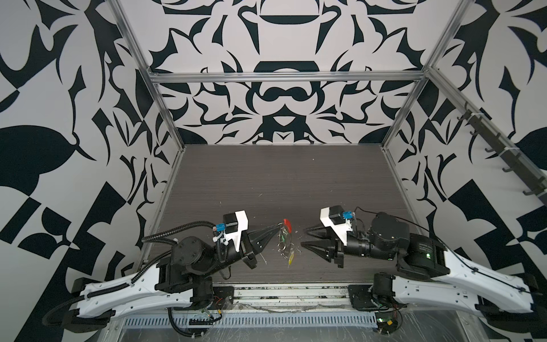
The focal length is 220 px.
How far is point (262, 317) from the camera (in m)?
0.719
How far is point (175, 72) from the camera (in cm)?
95.5
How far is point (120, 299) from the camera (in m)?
0.459
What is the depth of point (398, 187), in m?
1.081
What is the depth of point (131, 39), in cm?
82.1
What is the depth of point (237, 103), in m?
1.074
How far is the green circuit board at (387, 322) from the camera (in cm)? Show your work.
True size: about 7.1 cm
Endpoints: (376, 322), (398, 322)
Size in pixels = 398 - 376 = 22 px
Distance = focal length * true size / size in pixels = 220 * 7.1 / 22 = 71.0 cm
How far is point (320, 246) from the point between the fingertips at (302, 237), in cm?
6.4
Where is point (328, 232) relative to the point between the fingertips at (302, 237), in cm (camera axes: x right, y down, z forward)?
6.3, -1.3, -0.4
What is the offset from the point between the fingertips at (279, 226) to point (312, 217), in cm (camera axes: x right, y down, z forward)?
7.1, -3.4, -5.0
